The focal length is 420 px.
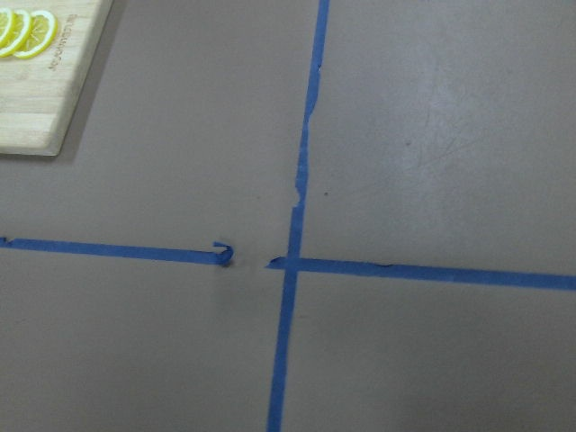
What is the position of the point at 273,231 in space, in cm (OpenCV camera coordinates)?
(-1.2, 1.3, 32.6)

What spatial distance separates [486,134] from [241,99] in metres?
0.205

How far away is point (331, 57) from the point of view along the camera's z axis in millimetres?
367

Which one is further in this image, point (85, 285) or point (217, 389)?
point (85, 285)

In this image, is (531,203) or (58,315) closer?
(531,203)

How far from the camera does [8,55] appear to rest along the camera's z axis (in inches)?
16.90

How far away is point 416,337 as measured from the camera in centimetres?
28.0

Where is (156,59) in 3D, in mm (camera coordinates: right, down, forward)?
(-131, -152, 409)

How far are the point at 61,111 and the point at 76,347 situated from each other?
218 millimetres

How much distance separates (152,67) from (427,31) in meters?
0.257

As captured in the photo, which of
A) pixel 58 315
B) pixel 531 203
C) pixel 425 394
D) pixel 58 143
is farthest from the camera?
pixel 58 143

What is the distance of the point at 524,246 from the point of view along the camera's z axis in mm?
284

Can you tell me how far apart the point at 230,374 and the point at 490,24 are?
0.346 meters

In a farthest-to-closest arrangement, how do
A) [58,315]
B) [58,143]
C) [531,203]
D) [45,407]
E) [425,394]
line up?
[58,143] → [58,315] → [45,407] → [531,203] → [425,394]

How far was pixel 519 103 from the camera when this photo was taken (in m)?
0.317

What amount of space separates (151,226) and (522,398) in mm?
295

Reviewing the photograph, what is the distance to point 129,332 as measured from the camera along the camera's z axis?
0.324 meters

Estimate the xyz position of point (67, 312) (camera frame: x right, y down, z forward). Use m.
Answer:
(-0.182, 0.080, 0.340)

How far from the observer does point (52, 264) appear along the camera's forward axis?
358 millimetres

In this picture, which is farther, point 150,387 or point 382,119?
point 382,119

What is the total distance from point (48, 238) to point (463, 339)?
34.7 centimetres

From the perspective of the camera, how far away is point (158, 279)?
33.3 centimetres

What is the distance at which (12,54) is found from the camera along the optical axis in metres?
0.428
